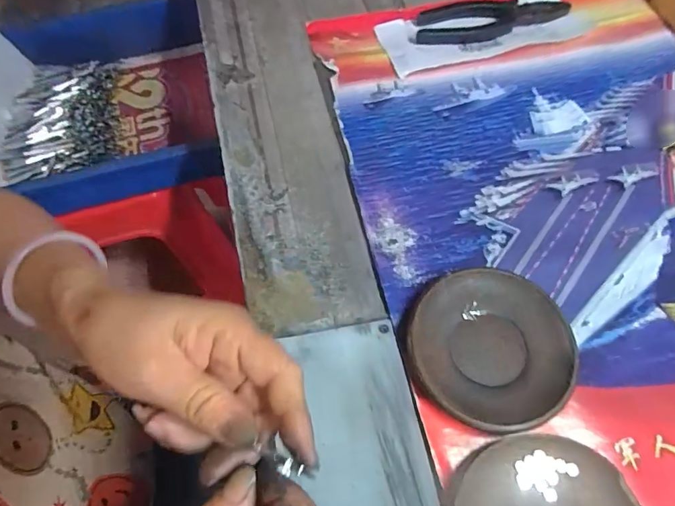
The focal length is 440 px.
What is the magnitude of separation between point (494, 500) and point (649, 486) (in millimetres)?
103

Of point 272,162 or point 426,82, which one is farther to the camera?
point 426,82

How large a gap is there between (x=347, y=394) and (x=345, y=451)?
0.119ft

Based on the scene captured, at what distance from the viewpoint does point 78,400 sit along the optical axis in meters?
0.342

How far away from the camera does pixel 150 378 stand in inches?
7.53

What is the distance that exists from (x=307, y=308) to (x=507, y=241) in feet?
0.557

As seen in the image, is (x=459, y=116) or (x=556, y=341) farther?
(x=459, y=116)

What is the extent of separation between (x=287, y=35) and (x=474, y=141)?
0.226 metres

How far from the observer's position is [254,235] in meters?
0.360

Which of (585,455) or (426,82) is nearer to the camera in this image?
(585,455)

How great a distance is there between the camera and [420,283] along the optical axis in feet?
1.092

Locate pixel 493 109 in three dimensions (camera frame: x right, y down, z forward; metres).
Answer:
(0.148, -0.134, 0.424)

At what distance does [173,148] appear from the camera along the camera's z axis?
0.536m

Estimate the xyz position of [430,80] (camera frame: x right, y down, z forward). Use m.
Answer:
(0.091, -0.165, 0.439)

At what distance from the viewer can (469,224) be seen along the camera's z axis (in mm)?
362

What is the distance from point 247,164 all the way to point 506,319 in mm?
250

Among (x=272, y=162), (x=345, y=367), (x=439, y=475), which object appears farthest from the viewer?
(x=272, y=162)

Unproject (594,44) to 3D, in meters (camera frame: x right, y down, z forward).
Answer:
(0.265, -0.213, 0.465)

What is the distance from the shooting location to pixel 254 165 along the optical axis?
15.45 inches

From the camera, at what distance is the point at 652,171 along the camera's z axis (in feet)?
1.268

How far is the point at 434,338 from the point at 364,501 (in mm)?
115

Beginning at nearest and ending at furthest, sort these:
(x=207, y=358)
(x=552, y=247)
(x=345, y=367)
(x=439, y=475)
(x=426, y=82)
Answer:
(x=207, y=358) < (x=439, y=475) < (x=345, y=367) < (x=552, y=247) < (x=426, y=82)

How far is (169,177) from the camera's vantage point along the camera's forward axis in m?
0.575
